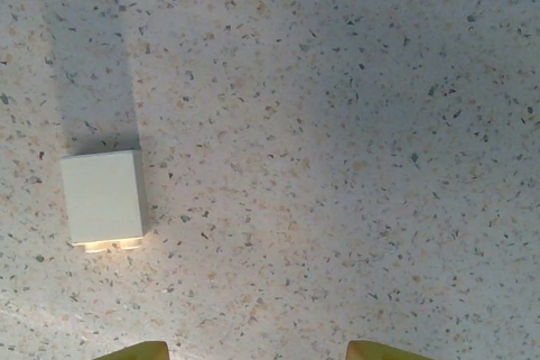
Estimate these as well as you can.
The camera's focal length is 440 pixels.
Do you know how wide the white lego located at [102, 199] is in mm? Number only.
33
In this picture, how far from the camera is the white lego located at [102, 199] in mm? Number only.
187
